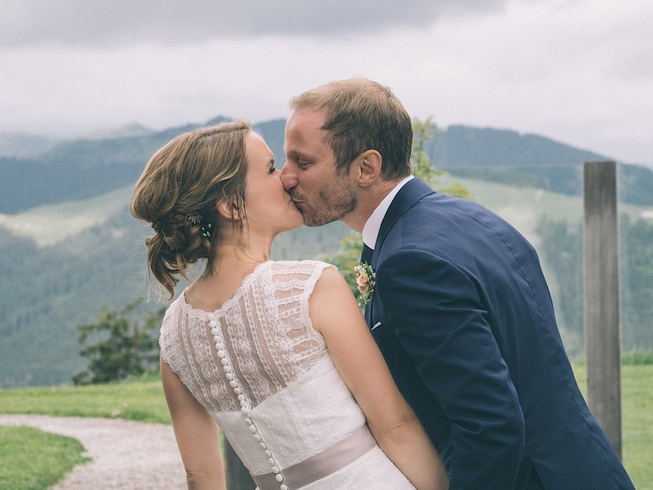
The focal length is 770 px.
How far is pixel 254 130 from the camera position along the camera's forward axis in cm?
234

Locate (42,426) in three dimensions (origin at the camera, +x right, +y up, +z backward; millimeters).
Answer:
(-3586, -2295, -9751)

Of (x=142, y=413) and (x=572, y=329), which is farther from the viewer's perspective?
(x=142, y=413)

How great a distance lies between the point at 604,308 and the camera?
479 centimetres

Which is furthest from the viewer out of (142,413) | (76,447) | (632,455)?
(142,413)

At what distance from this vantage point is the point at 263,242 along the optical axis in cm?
227

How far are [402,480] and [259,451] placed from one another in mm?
420

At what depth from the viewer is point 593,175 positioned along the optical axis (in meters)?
4.83

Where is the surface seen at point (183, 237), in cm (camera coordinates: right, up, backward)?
(-41, 2, -220)

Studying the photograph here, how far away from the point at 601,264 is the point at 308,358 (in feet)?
10.6

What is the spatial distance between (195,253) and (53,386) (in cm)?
1259

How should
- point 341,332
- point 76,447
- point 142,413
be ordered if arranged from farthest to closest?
point 142,413 → point 76,447 → point 341,332

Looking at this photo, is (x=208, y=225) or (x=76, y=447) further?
(x=76, y=447)

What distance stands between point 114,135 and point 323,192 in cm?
2346

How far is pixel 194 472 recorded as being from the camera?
2491 mm

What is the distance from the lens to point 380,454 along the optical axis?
2.10 meters

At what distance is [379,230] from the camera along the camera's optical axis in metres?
2.22

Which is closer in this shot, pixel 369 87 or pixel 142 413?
pixel 369 87

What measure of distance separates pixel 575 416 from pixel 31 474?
6358 mm

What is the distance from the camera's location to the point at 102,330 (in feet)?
45.9

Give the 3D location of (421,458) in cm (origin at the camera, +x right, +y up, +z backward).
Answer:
(26, -57, -207)

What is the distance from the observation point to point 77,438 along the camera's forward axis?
354 inches

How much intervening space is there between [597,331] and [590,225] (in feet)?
2.18
